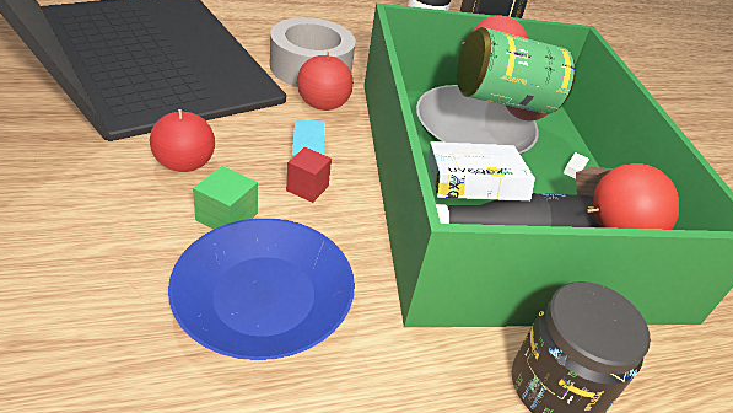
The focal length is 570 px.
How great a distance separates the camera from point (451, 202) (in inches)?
24.83

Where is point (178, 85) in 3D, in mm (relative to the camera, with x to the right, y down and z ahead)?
(-229, -148, 711)

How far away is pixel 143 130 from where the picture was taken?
646 millimetres

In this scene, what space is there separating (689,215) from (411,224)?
0.293 metres

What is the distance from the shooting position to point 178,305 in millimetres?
468

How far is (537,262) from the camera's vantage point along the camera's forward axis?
0.459 meters

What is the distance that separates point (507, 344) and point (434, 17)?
1.397 feet

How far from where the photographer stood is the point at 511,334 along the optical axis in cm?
51.1

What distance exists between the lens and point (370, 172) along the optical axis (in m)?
0.655

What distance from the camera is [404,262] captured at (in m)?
0.508

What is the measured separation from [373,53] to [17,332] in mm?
477

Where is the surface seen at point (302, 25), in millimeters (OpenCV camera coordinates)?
(-89, -253, 802)

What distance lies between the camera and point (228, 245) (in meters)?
0.530

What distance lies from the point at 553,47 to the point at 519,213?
0.194m

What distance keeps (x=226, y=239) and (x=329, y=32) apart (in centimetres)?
39.6

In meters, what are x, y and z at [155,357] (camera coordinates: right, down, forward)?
(-0.163, 0.116, 0.454)

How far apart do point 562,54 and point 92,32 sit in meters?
0.601

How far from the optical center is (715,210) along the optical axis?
1.715 feet
